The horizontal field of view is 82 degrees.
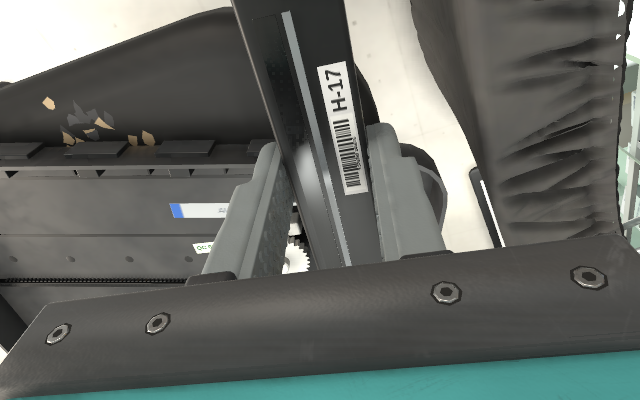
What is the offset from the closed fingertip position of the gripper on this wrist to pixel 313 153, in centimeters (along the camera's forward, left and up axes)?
(-1.9, 0.6, -0.2)

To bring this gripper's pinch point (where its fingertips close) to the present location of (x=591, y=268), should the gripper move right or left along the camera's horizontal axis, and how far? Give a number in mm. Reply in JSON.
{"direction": "right", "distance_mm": 38}

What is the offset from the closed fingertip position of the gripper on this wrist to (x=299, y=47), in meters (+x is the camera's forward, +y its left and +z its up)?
(-0.040, 0.010, 0.027)

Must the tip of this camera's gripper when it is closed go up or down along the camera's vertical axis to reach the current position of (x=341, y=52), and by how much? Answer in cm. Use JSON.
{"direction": "up", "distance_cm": 2.6}

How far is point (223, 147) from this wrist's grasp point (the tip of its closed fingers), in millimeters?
133

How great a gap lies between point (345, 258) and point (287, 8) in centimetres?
10.1

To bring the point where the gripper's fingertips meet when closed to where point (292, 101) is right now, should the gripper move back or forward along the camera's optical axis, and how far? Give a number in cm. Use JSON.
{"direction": "back", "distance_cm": 3.1}

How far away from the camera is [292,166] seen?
13.6 centimetres

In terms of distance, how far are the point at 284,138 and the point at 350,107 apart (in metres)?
0.026

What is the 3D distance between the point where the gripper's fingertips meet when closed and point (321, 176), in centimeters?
1.7

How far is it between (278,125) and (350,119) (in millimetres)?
25

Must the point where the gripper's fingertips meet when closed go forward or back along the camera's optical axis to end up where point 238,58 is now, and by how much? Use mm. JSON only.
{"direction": "forward", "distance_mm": 83}

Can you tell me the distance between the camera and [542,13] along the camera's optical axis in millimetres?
204

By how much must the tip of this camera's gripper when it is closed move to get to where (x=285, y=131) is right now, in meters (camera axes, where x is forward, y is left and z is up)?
(-0.024, 0.016, 0.005)

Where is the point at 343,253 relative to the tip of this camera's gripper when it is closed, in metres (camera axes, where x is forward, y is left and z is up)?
(0.009, -0.006, -0.042)

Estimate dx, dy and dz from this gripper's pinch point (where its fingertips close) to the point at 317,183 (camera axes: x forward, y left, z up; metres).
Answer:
(-0.012, 0.005, -0.013)

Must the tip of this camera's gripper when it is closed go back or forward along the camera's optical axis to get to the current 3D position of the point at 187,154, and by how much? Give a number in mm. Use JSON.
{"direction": "forward", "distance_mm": 98}

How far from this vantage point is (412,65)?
0.680 metres

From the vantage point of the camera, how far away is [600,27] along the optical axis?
0.205 metres

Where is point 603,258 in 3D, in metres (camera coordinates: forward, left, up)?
(0.057, -0.044, -0.009)
